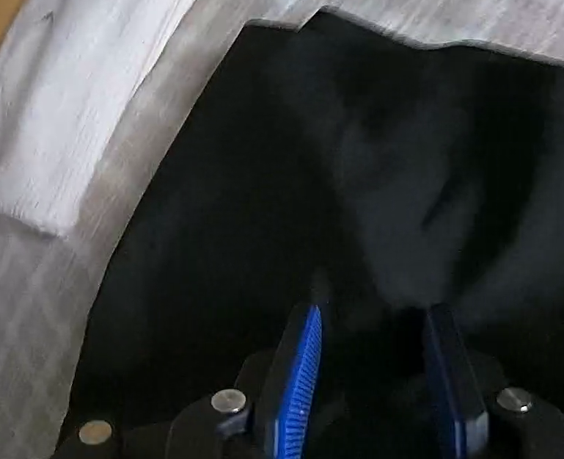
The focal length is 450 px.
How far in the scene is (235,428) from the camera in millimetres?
79

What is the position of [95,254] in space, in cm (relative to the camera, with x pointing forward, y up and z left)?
(24.9, -1.6, 10.9)

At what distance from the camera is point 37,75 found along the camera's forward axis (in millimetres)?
301

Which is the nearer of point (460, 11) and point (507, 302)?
point (507, 302)

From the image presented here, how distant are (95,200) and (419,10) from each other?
0.701 ft

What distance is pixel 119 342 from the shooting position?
0.182 meters

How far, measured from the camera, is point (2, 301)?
293mm

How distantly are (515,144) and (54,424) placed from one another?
0.284 metres

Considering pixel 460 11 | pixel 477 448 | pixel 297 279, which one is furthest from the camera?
pixel 460 11

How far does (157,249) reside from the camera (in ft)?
0.616

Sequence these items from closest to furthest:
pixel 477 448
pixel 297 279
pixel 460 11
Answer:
1. pixel 477 448
2. pixel 297 279
3. pixel 460 11

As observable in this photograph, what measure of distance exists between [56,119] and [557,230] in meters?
0.284

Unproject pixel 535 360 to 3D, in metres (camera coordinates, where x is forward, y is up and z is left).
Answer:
(0.115, -0.040, -0.073)

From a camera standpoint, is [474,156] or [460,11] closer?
[474,156]

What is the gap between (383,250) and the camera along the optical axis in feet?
0.467

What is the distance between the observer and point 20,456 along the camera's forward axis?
0.815 feet

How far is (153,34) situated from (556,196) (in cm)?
23.4

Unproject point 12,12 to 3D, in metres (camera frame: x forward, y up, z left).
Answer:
(0.384, 0.218, 0.304)

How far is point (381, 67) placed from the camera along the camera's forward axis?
17.1 centimetres

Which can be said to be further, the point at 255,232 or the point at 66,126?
the point at 66,126

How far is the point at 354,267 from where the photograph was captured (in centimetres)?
14.4

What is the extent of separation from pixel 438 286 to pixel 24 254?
282 mm

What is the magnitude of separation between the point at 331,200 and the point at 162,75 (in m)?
0.173
